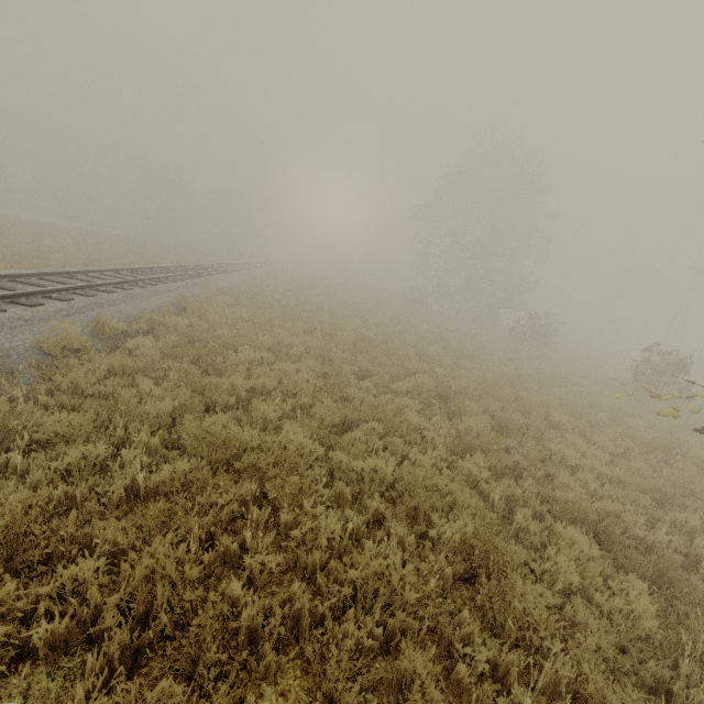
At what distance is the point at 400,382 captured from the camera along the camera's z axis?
9.25 meters

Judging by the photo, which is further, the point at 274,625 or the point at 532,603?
the point at 532,603

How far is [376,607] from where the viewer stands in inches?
133

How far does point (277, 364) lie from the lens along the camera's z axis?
8656mm

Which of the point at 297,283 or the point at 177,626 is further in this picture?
the point at 297,283

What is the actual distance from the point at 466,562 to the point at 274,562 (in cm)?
234

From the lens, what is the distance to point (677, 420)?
13.1 meters

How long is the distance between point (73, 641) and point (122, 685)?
1154 mm

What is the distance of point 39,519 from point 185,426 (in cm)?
245

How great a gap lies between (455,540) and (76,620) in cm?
359

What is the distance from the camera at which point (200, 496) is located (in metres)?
4.11

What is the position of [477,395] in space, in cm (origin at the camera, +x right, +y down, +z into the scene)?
(382, 132, 1066)

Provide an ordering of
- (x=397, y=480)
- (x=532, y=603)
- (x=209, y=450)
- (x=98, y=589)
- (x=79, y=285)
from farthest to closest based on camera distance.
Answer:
1. (x=79, y=285)
2. (x=397, y=480)
3. (x=209, y=450)
4. (x=532, y=603)
5. (x=98, y=589)

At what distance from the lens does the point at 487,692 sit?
2.72 m

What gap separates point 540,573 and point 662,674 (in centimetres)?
119

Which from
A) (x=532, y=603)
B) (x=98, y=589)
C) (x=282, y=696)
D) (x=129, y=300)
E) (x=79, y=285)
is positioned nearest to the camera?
(x=282, y=696)

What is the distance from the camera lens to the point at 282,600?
10.0ft

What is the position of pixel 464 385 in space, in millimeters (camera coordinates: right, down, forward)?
(3616, 1076, 11289)

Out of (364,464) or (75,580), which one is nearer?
(75,580)
